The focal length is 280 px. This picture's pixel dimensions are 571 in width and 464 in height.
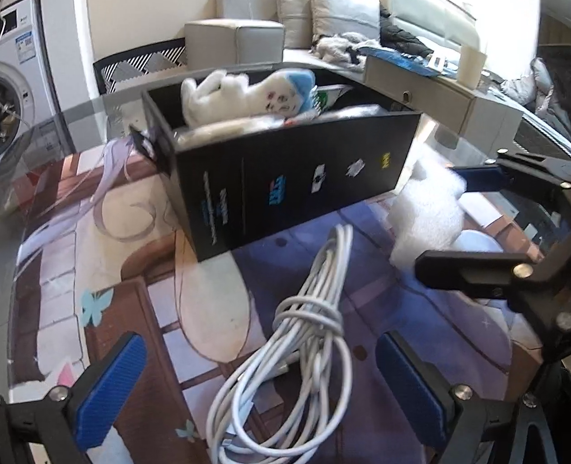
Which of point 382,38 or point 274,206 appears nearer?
point 274,206

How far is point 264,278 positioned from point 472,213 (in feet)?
0.69

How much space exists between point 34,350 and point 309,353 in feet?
0.52

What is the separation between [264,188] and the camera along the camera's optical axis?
0.15 meters

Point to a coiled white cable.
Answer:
(301, 346)

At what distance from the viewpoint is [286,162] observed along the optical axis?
0.14 m

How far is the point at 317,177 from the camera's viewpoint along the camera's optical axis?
165 mm

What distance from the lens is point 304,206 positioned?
6.90 inches

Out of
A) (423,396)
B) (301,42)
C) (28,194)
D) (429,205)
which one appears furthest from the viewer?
(301,42)

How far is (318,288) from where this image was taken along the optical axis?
11.4 centimetres

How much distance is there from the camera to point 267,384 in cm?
11.3

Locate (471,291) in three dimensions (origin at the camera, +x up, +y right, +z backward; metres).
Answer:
(-0.022, 0.077, -0.093)

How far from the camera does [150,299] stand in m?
0.14

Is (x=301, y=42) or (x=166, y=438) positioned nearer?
(x=166, y=438)

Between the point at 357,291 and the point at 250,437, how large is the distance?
0.319 feet

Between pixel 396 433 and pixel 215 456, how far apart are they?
8.4 cm

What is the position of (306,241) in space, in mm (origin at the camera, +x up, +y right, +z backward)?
(-6, 14, -178)

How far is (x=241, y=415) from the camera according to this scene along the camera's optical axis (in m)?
0.09
